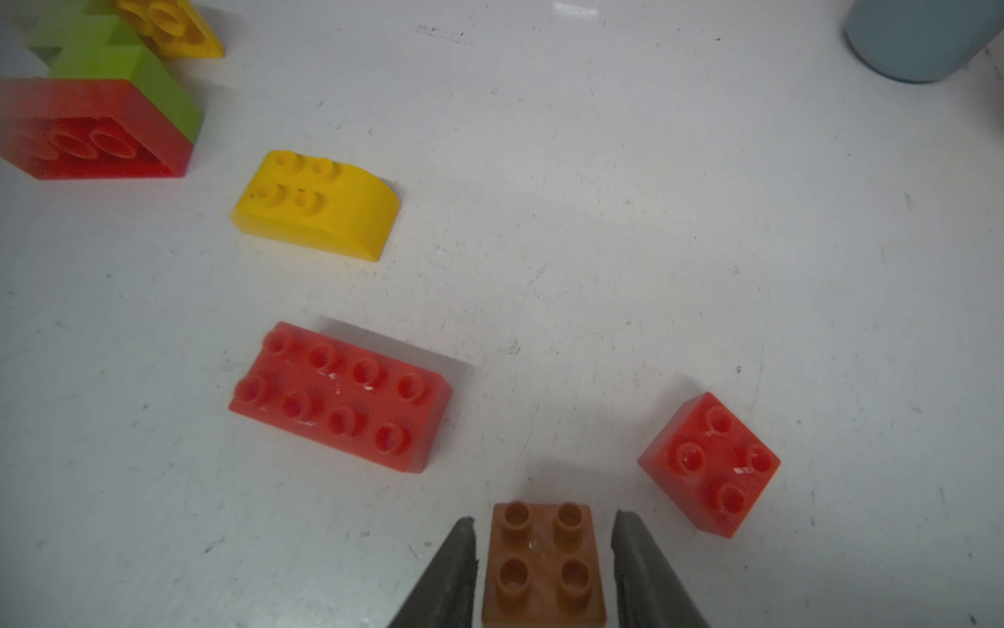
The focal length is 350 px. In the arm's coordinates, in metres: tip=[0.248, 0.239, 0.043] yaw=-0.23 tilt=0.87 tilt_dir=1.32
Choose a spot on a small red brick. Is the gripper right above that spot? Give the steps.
Small red brick: pixel (708, 466)
Spot straight below the gripper: (531, 519)
Gap right in the picture ≈ 0.057 m
Gap up in the picture ≈ 0.015 m
Picture right, in the arm's axes = (cos(yaw), sin(yaw)) = (cos(-0.23), sin(-0.23)) = (0.974, -0.228)
Picture up, in the arm's axes = (-sin(yaw), cos(yaw)) = (0.228, 0.974)
Move = gap right × picture right + gap up × picture up = 0.057 × (0.974, -0.228) + 0.015 × (0.228, 0.974) = (0.059, 0.002) m
Target = tip + move = (0.248, 0.239) + (0.059, 0.002) = (0.307, 0.241) m
Distance to move = √(0.059² + 0.002²) = 0.059 m
Lined up (within 0.02 m)? 0.059 ≥ 0.02, so no
